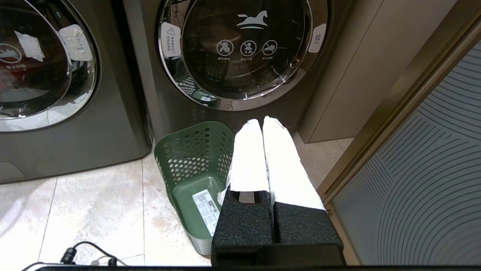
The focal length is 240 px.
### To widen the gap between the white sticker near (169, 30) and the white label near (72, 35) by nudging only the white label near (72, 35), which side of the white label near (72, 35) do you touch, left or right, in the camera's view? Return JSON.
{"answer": "right"}

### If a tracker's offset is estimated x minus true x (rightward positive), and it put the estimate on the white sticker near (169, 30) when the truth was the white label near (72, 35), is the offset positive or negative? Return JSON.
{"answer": "positive"}

